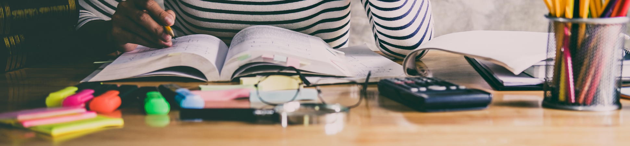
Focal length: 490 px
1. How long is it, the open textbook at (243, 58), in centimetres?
Approx. 44.3 centimetres
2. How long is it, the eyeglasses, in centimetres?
Approx. 13.8 centimetres
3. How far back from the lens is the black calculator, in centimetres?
Approx. 51.9 centimetres
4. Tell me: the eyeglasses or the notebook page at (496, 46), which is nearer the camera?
The eyeglasses
